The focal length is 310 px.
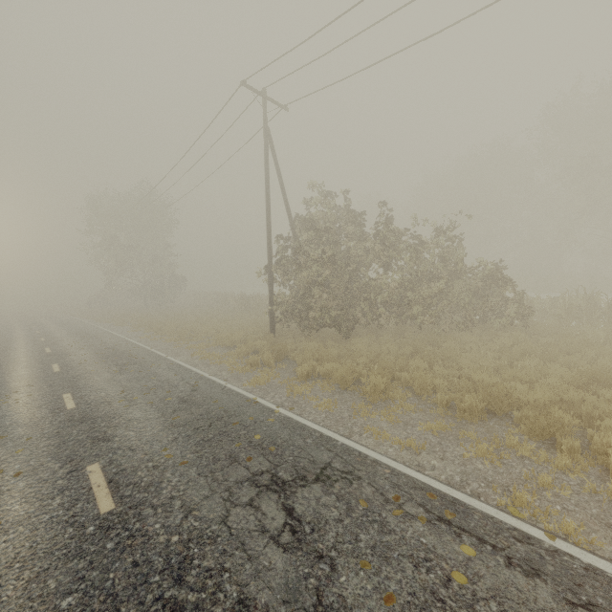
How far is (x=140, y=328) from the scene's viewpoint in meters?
23.1

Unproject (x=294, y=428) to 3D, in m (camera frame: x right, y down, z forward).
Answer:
(-0.25, 2.53, 6.30)

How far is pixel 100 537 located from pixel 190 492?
1107 millimetres

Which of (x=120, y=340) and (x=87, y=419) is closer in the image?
(x=87, y=419)

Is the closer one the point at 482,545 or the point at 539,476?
the point at 482,545

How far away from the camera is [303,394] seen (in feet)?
27.9

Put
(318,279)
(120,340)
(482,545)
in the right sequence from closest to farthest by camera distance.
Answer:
(482,545), (318,279), (120,340)

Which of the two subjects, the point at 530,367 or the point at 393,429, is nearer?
the point at 393,429

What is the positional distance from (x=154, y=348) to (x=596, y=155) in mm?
34274

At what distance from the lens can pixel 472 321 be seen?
44.8ft

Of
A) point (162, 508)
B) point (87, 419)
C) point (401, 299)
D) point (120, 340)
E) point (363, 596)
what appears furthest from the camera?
point (120, 340)

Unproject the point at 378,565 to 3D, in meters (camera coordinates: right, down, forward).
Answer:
(0.76, 2.74, 3.23)

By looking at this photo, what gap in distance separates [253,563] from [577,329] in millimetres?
14282

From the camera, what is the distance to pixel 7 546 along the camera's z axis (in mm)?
3770

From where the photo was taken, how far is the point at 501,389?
261 inches

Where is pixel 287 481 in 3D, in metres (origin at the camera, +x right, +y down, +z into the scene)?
(-0.28, 2.66, 4.64)

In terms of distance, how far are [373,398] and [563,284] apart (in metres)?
30.5

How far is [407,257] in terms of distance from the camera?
12.9 meters

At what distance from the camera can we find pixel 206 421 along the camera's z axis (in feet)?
22.3

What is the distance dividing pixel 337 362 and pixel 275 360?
321 centimetres

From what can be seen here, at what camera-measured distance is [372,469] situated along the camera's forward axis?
4.86 metres

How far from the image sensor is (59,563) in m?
3.47
